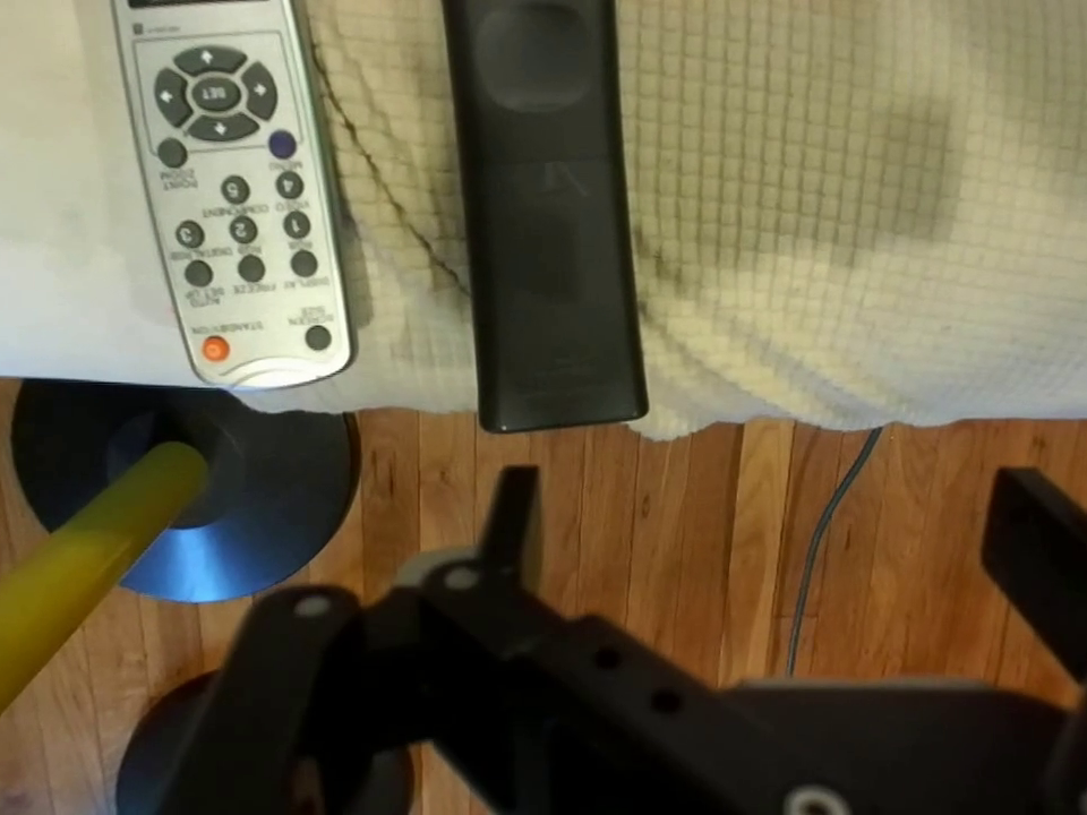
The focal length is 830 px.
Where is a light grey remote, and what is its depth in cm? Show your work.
Location: (237, 162)
Opposite edges: (149, 202), (333, 168)
Size in pixels = √((333 - 149)² + (202 - 168)²) = 187 px
True size ≈ 5.0 cm
Distance = focal length × true size / size in pixels = 830 × 5.0 / 187 = 22.2 cm
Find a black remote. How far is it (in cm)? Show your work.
Location: (533, 46)
Opposite edges: (465, 217), (626, 204)
Size in pixels = √((626 - 465)² + (217 - 204)²) = 162 px
True size ≈ 4.7 cm
Distance = focal length × true size / size in pixels = 830 × 4.7 / 162 = 24.1 cm
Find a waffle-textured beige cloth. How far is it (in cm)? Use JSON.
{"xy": [976, 194], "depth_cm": 28.0}
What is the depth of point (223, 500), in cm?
86.2
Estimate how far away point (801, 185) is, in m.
0.270
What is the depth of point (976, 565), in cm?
109.6
